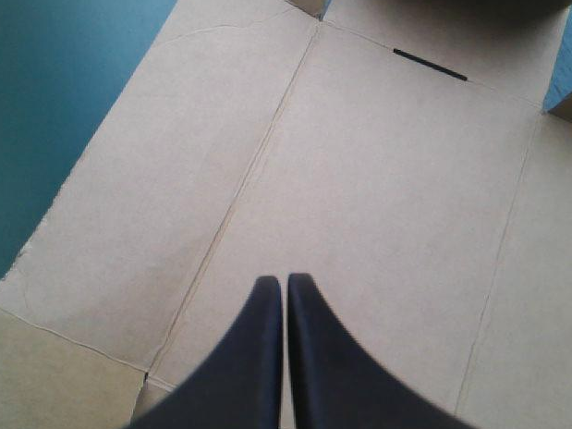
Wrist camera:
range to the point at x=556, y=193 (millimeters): 329
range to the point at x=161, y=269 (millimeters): 296
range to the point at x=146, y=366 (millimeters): 281
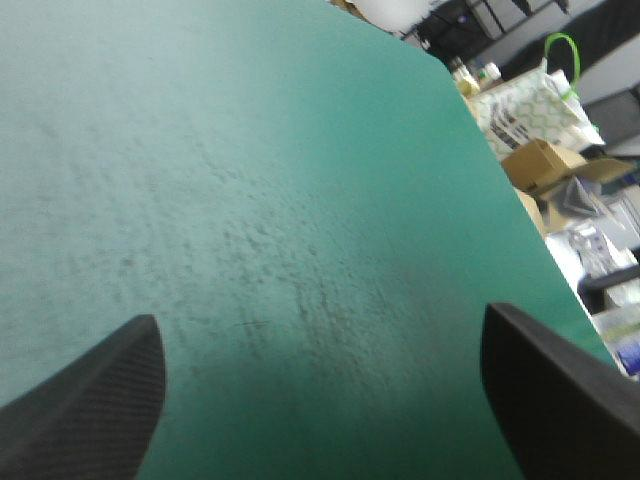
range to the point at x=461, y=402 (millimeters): 410
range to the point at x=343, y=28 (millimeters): 645
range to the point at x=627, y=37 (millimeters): 1936
